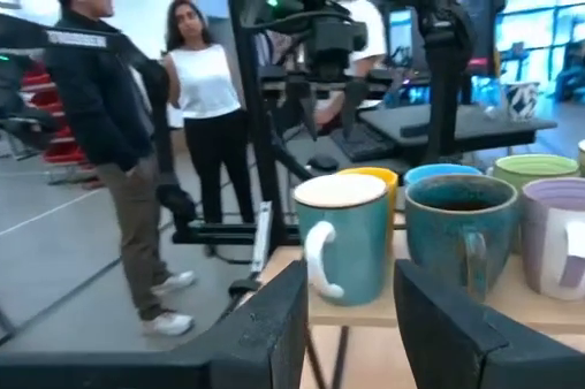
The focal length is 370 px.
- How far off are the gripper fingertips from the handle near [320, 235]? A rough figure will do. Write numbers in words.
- Twenty-two centimetres
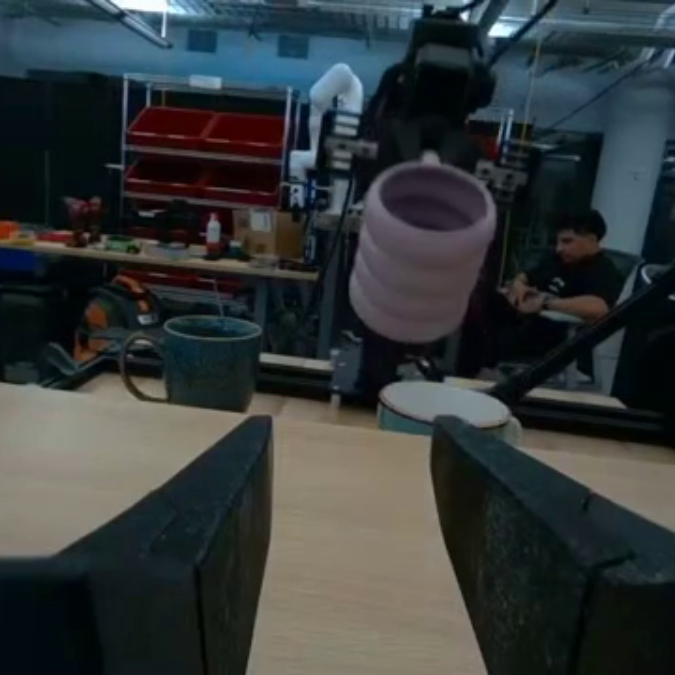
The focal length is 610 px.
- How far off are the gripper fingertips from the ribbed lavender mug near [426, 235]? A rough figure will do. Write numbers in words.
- Twenty-nine centimetres
